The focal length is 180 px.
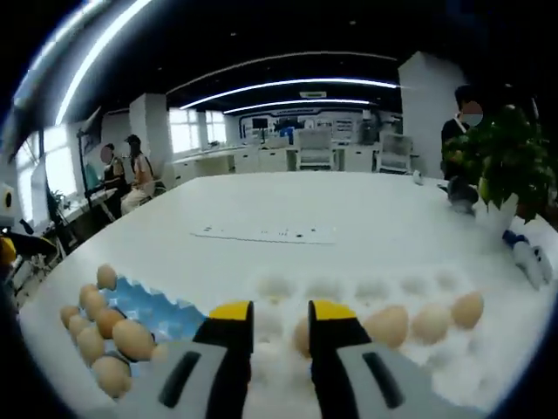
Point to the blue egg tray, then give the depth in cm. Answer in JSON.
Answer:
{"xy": [144, 301], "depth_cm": 16.2}

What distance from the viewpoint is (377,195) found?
0.497 meters

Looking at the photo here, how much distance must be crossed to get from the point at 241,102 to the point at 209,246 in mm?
6387

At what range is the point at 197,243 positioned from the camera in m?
0.325

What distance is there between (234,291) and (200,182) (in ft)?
2.526

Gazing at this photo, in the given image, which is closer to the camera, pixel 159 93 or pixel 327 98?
pixel 159 93

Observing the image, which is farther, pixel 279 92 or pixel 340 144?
pixel 279 92

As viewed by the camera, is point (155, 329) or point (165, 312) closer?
point (155, 329)

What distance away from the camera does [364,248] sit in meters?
0.276

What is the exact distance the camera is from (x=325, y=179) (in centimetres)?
69.8

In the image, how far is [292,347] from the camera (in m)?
0.115

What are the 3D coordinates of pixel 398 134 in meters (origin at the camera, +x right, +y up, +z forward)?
(1.609, 1.114, 1.957)

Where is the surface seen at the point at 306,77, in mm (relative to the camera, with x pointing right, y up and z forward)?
(626, 3507, 3626)

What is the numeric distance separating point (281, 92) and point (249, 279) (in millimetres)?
6270

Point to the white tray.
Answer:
(349,292)

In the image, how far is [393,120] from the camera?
14.645 feet

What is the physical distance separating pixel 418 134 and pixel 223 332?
329.2 cm

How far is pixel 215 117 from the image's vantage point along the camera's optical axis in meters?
5.424

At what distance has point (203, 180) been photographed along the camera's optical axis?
894 mm
